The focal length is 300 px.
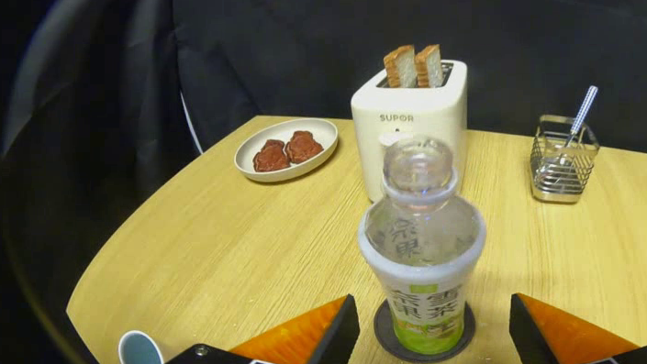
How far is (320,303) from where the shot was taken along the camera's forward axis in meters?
0.291

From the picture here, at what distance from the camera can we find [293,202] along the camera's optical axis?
0.445 meters

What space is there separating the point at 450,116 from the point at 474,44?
280 mm

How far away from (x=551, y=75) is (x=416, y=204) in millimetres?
471

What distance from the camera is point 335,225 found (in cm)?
38.0

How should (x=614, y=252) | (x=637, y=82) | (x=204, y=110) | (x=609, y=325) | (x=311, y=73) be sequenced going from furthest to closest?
(x=204, y=110) → (x=311, y=73) → (x=637, y=82) → (x=614, y=252) → (x=609, y=325)

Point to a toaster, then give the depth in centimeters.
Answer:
(409,123), 27.6 centimeters

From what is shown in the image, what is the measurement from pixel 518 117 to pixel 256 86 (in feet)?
2.246

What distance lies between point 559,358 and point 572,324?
2.6cm

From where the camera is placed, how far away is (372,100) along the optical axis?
29.3cm

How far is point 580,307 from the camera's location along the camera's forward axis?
0.593 ft

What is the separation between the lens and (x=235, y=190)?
1.699 ft

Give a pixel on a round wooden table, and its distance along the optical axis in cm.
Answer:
(226, 251), 39.7 cm

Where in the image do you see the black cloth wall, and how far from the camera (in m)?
(620, 68), 0.273 m

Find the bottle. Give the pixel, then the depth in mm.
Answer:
(422, 251), 115 mm

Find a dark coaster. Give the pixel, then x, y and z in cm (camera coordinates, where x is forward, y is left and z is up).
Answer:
(388, 338), at (22.5, -4.4, -15.6)

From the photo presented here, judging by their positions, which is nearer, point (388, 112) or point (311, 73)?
point (388, 112)

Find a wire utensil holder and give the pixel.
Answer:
(563, 159)

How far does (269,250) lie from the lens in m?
0.375

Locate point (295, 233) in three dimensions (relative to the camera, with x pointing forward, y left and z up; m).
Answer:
(0.388, 0.039, -0.075)

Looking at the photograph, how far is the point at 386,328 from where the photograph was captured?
23.4 cm

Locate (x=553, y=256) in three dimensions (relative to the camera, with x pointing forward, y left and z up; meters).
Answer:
(0.239, -0.234, -0.095)

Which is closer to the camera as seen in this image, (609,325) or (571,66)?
(609,325)
